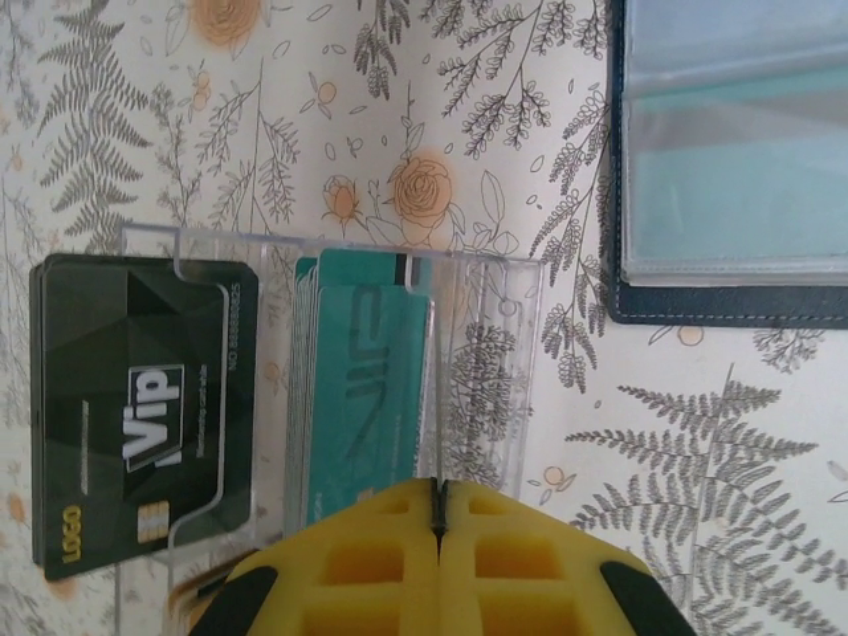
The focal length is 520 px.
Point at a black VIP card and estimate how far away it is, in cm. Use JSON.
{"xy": [146, 350], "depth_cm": 14.3}
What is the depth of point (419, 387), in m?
0.189
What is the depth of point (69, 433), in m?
0.134
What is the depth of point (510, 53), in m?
0.193
